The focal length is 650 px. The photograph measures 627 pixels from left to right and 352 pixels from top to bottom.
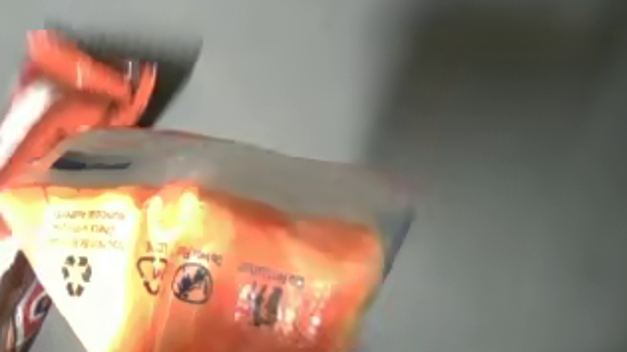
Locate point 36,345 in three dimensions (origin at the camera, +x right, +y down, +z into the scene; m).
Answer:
(-0.101, 0.063, 0.229)

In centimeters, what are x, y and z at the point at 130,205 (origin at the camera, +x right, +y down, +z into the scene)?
(-2.3, 0.4, 7.8)

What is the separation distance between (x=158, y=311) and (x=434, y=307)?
166 mm

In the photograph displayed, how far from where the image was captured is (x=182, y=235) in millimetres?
75

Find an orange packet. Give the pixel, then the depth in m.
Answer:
[204,271], 0.074 m

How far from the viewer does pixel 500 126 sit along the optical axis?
0.713 ft

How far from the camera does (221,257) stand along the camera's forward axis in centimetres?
7.4

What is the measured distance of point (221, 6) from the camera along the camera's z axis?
0.210 meters

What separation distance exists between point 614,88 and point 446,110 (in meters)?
0.050

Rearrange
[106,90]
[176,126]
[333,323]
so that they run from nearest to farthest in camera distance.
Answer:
[333,323] → [106,90] → [176,126]

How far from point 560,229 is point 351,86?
0.264 ft

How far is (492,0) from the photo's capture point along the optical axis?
21.2 centimetres

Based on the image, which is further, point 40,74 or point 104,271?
point 40,74

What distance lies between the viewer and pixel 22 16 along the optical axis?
8.22 inches

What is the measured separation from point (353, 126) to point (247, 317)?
0.150m

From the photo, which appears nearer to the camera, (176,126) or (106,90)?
(106,90)

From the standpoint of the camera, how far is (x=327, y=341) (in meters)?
0.072

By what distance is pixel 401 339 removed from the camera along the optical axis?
228mm
